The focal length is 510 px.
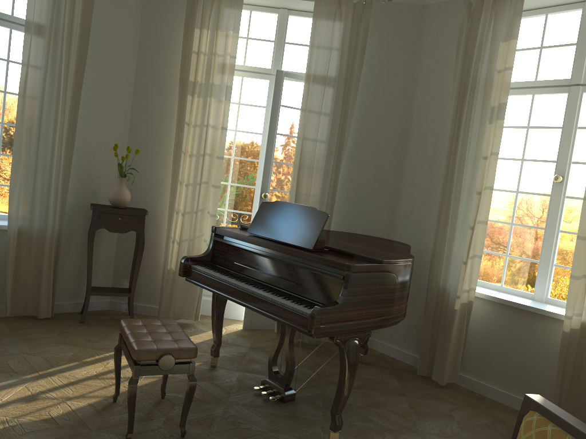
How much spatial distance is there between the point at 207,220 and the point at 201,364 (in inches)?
59.3

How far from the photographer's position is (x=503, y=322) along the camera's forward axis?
168 inches

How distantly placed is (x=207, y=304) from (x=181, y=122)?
6.57 feet

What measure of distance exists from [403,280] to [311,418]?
3.75 feet

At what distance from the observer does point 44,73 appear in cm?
450

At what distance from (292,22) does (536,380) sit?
13.6 ft

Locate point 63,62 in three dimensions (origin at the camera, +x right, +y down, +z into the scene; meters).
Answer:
(-2.06, -1.41, 4.54)

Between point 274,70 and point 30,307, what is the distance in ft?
11.1

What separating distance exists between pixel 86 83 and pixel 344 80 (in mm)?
2497

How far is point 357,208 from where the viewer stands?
17.0ft

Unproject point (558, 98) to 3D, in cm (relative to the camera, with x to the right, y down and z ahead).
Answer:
(227, -103, 433)

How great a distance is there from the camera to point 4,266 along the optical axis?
15.2 feet

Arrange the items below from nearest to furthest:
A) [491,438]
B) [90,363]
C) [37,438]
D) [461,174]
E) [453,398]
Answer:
[37,438]
[491,438]
[90,363]
[453,398]
[461,174]

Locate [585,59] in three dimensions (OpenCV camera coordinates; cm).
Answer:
(240, -131, 416)

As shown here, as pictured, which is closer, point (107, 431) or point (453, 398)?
point (107, 431)

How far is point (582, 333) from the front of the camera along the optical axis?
3.76 m

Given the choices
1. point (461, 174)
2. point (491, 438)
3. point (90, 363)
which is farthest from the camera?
point (461, 174)

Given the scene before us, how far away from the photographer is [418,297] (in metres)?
4.88

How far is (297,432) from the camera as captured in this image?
326cm

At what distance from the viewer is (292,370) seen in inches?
145

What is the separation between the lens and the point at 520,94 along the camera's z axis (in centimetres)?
456

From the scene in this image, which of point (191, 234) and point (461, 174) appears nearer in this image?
point (461, 174)

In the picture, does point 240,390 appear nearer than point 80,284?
Yes
